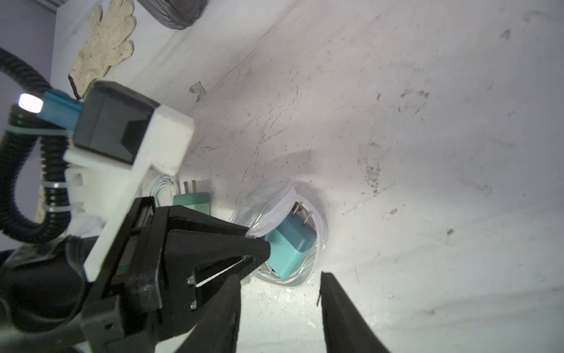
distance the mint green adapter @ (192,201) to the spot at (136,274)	0.15 m
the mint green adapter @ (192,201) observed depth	0.24 m
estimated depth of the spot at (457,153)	0.16 m
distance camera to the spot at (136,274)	0.10 m
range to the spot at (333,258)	0.20 m
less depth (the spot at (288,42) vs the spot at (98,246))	the spot at (98,246)
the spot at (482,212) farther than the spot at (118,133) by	0.06 m
